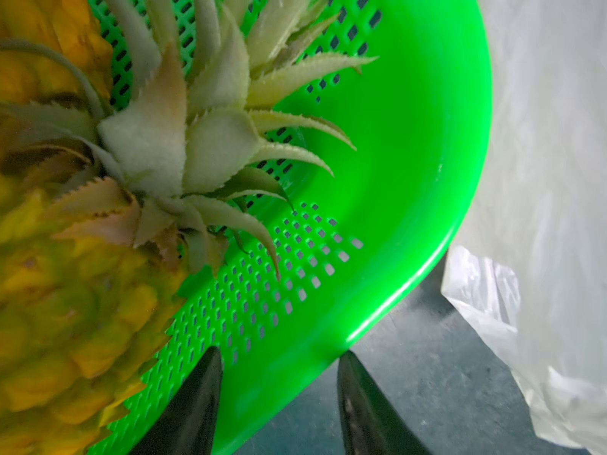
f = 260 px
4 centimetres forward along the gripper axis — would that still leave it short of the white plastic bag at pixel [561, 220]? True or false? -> true
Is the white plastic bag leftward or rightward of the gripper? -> right
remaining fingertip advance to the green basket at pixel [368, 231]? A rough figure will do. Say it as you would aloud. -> three centimetres
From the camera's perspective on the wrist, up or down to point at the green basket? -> up
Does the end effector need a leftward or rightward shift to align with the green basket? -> right
